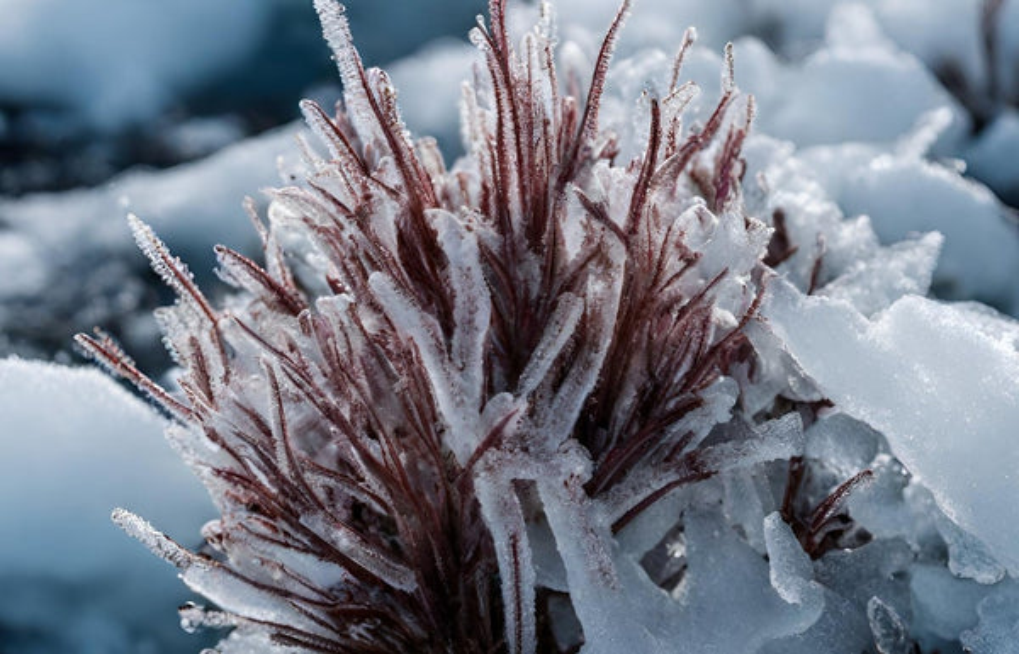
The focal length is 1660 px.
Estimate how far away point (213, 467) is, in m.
0.361
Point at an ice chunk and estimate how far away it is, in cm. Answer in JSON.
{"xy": [887, 274], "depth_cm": 41.6}
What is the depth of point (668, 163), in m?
0.338
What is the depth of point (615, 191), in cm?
34.3
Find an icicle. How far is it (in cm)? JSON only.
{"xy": [153, 539], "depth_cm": 35.0}
